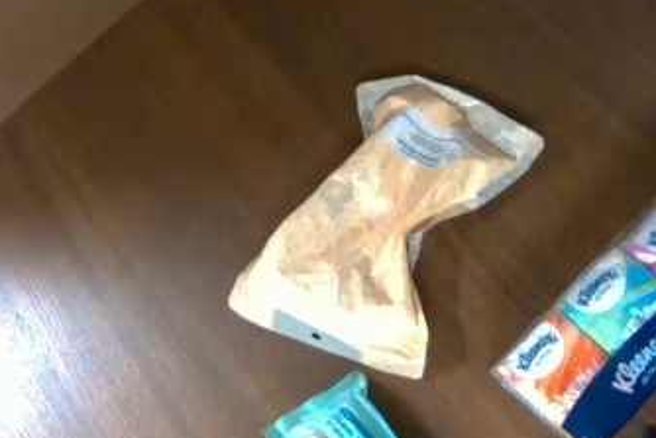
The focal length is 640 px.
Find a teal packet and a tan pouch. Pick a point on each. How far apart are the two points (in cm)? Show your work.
Teal packet: at (336, 437), depth ≈ 40.7 cm
Tan pouch: at (323, 289), depth ≈ 44.1 cm
Offset across the image ≈ 9.2 cm
Depth offset = 44.1 - 40.7 = 3.4 cm
Straight-line distance = sqrt(offset across the image^2 + depth offset^2) = sqrt(9.2^2 + 3.4^2) = 9.8 cm
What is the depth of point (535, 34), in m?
0.49
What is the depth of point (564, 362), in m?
0.37
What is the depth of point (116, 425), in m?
0.48
